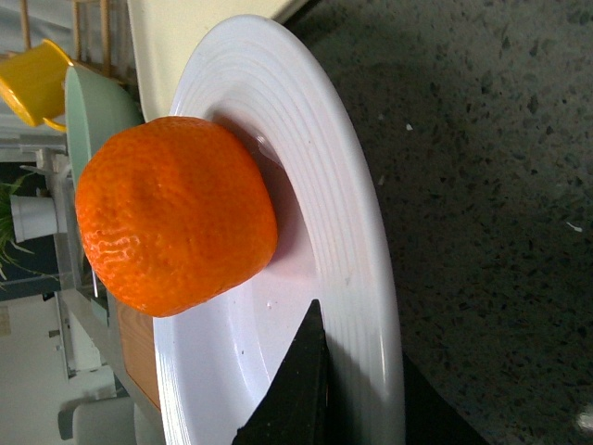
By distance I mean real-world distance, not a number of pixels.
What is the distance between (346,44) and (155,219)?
90 millimetres

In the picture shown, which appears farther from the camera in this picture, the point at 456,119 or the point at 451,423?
the point at 456,119

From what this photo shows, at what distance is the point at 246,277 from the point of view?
0.14 m

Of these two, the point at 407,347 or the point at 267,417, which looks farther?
the point at 407,347

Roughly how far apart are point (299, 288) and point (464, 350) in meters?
0.06

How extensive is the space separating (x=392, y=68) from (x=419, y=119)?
2.0 cm

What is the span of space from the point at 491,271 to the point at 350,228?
55mm

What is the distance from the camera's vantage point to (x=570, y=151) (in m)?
0.08

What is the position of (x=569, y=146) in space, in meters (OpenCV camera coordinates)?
(0.062, -0.018, 0.083)

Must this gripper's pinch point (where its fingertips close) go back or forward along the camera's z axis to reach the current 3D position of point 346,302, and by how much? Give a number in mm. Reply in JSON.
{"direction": "back", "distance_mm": 28}

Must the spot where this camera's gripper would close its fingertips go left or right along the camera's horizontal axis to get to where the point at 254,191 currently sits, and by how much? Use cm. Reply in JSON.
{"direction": "left", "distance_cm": 2.3}

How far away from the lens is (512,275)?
0.10 m

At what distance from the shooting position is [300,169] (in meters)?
0.09

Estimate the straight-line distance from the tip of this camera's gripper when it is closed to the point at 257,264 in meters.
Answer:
0.04

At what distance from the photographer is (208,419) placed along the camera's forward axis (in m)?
0.19

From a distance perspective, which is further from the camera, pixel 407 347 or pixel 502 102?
pixel 407 347

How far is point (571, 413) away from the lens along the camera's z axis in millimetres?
90

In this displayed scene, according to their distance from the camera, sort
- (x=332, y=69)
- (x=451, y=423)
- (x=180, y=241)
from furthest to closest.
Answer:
1. (x=332, y=69)
2. (x=180, y=241)
3. (x=451, y=423)

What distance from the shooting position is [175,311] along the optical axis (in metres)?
0.12

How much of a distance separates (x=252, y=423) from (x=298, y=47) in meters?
0.07

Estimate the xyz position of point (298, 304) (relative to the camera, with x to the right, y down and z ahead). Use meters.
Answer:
(0.001, 0.030, 0.144)

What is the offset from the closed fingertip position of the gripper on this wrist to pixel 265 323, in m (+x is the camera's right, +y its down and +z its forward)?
(-0.023, 0.022, 0.071)

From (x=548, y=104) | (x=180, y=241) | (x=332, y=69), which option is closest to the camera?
(x=548, y=104)

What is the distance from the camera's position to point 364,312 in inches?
2.64

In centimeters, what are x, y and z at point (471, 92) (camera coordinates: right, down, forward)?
(4.7, -3.7, 10.0)

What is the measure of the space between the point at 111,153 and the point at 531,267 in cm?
12.5

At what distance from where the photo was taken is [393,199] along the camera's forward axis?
124 mm
